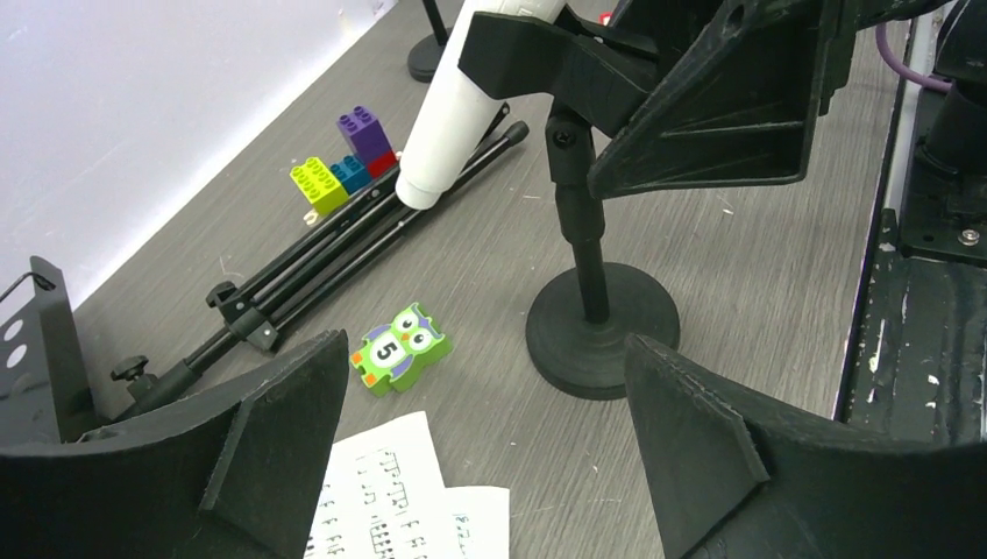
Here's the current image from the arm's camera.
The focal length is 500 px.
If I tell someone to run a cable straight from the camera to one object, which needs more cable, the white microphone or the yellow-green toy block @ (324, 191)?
The yellow-green toy block.

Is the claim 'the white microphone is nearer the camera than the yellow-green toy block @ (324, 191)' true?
Yes.

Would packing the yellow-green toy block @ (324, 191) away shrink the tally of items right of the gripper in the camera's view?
No.

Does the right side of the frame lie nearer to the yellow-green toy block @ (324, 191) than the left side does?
No.

